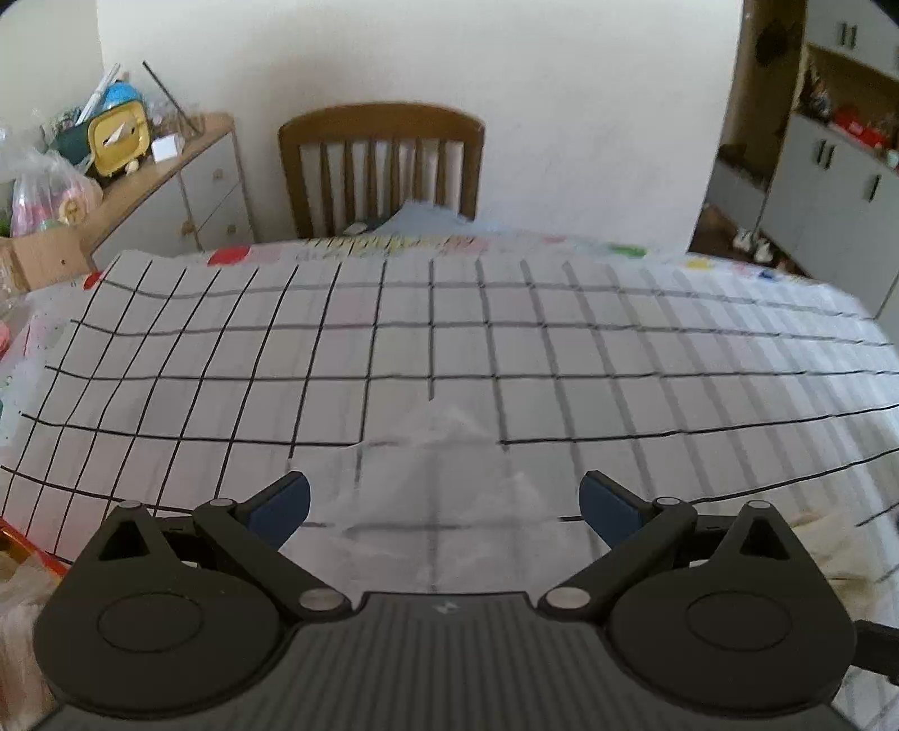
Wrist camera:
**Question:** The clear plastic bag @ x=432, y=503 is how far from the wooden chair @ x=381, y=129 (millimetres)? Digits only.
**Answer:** 811

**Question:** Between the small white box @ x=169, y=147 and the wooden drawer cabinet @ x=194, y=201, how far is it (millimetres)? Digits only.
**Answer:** 127

